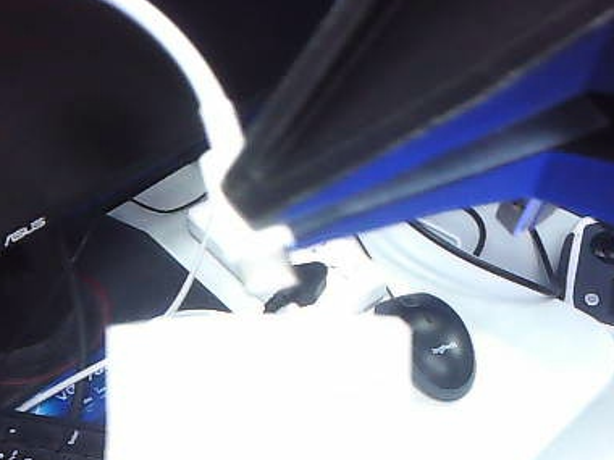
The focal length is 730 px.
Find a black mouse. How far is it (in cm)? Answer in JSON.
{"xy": [441, 344], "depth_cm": 55.9}
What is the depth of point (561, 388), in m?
0.577
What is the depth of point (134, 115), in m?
0.492
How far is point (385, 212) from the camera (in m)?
0.118
